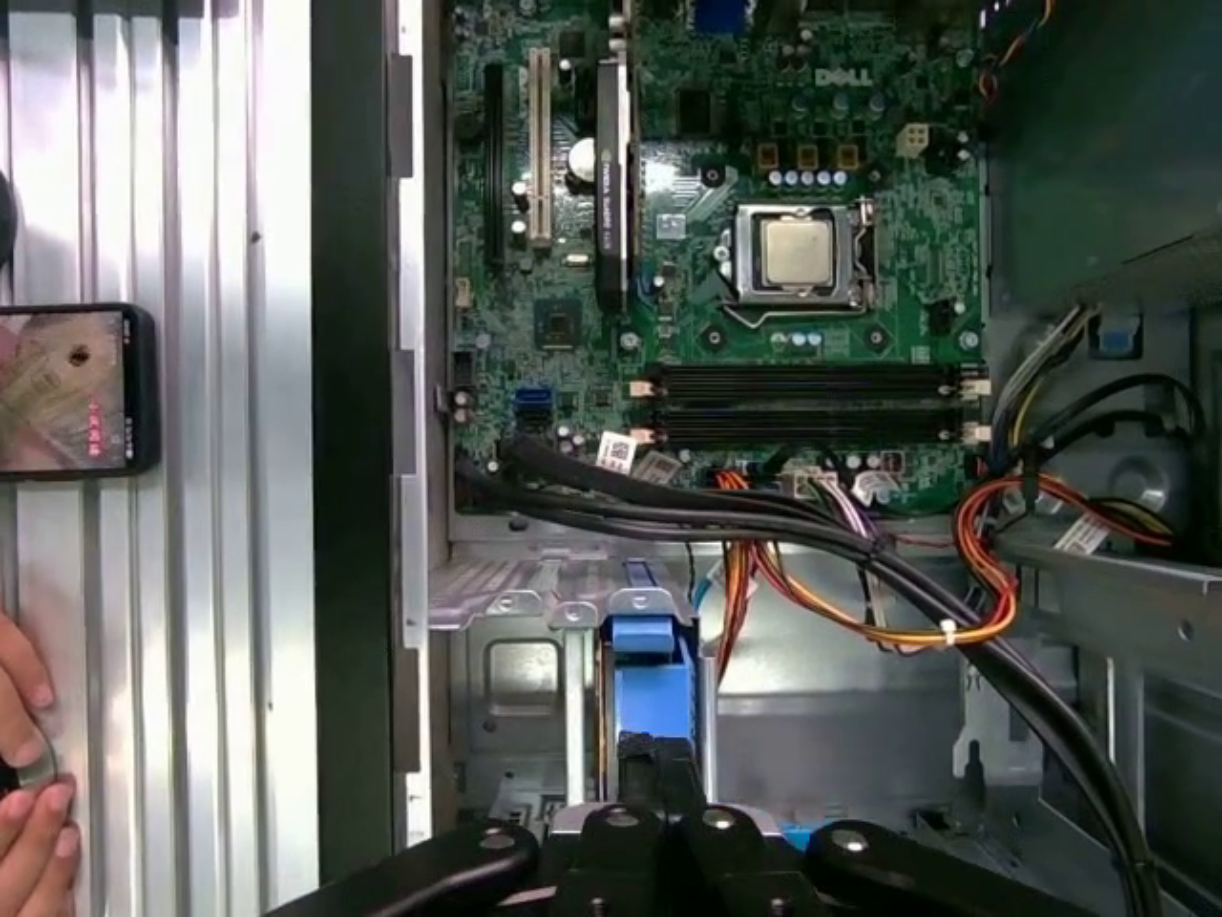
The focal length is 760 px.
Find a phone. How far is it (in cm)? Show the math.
Position in the image: (75, 388)
Edges: (80, 304), (80, 478)
Size in pixels = 478 - 304 = 174 px
Actual size ~ 7.9 cm
Distance from the camera = focal length * actual size / size in pixels = 760 * 7.9 / 174 = 34.5 cm
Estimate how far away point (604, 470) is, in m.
0.272
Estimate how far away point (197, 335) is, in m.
0.356
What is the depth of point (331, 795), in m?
0.185
